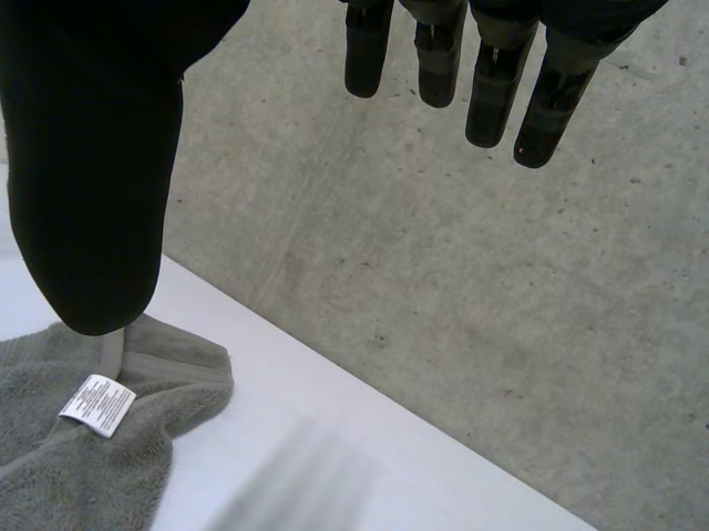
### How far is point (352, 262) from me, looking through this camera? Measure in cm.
approximately 68.7 centimeters

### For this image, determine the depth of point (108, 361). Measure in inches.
approximately 16.4 inches

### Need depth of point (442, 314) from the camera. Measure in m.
approximately 0.656 meters

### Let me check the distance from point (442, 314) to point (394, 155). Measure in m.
approximately 0.249 meters

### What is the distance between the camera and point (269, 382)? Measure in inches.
approximately 22.3 inches

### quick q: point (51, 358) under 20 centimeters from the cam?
no

